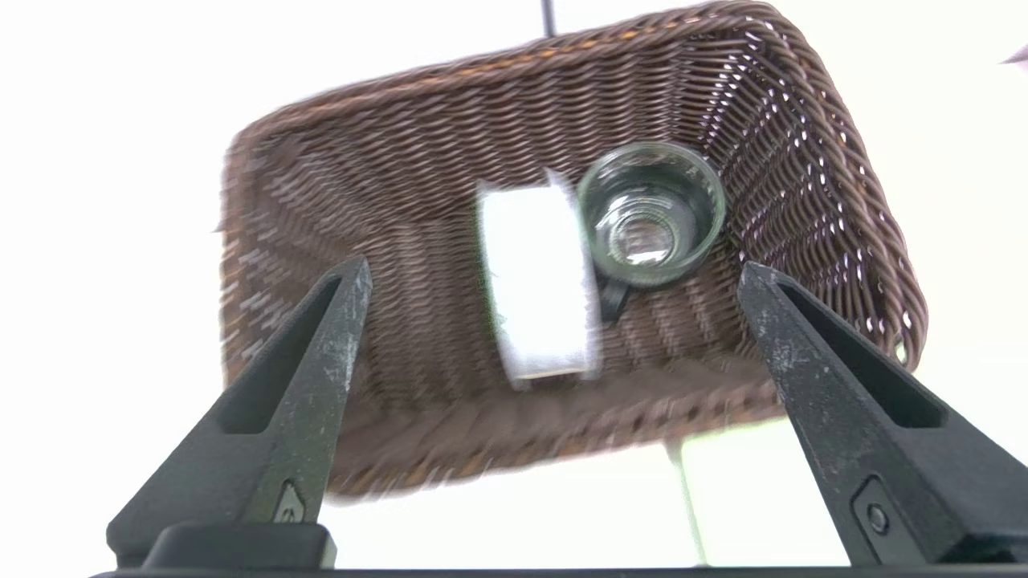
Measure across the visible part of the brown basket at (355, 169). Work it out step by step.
Real size ≈ 29.8 cm
Opposite edges: (223, 329), (875, 177)
Apparent size = √((875 − 223)² + (329 − 177)²) = 669 px
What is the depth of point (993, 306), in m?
0.294
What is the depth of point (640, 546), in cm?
27.9
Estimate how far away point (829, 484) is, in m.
0.090
